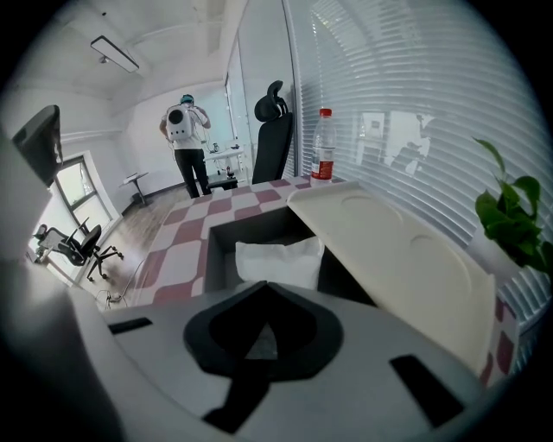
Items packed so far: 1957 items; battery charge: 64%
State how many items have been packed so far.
So far, 1957 items have been packed.
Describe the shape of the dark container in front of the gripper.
It is a rectangular, open-topped box.
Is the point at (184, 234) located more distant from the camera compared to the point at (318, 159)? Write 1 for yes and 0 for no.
0
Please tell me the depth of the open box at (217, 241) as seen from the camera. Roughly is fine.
175 mm.
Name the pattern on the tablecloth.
Checkered
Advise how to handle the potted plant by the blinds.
Hold the pot, not the leaves.
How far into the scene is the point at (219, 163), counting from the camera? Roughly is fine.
2726 mm.
